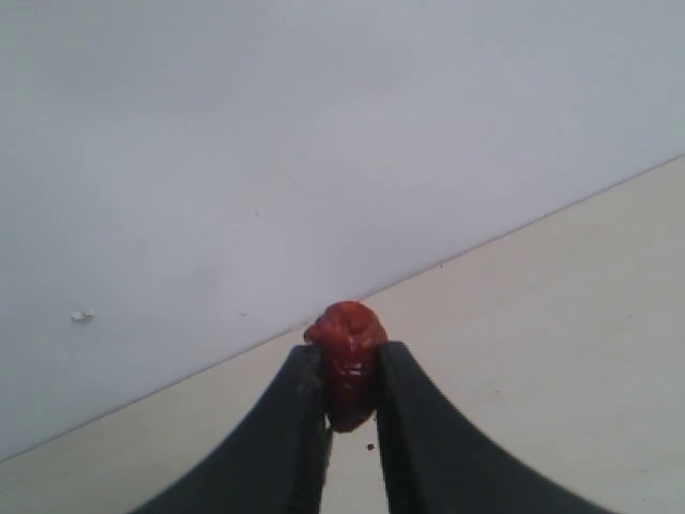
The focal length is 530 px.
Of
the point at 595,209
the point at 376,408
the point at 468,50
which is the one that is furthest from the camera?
the point at 595,209

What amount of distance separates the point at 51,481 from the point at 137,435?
12.6 centimetres

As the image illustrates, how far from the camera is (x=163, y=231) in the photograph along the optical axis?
1.108 feet

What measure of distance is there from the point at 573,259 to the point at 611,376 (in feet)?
0.253

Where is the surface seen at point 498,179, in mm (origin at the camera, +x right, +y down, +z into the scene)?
(98, -35, 329)

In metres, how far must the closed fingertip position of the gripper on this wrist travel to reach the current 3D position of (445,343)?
0.252

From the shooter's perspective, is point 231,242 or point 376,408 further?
point 231,242

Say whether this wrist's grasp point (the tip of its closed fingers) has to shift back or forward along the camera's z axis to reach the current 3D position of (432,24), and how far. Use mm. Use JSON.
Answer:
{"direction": "forward", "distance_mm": 119}

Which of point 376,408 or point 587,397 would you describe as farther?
point 587,397

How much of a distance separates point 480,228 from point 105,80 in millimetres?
248

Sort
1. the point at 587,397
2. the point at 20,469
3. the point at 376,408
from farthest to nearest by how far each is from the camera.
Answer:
the point at 20,469, the point at 587,397, the point at 376,408

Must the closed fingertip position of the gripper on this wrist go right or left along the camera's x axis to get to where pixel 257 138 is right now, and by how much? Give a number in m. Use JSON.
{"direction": "left", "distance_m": 0.046}

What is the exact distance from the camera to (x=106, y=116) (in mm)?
259

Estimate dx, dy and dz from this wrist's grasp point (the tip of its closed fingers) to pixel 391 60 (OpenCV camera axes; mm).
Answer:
(22, -117, 131)

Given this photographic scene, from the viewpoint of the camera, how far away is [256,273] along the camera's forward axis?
385 mm

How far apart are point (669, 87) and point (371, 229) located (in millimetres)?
186

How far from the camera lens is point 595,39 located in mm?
255

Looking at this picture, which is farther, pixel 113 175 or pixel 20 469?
pixel 20 469

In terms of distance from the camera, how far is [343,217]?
1.128ft

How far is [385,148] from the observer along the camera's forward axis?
29.8cm

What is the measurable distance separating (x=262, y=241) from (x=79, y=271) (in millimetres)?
127

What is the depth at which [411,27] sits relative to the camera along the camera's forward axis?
0.783ft

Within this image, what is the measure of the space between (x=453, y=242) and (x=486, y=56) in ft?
0.502

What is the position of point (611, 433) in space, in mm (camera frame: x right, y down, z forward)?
(140, 101, 275)

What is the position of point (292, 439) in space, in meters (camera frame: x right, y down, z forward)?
(-0.007, 0.030, 0.079)

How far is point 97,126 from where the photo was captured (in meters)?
0.264

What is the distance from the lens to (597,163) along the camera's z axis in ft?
1.071
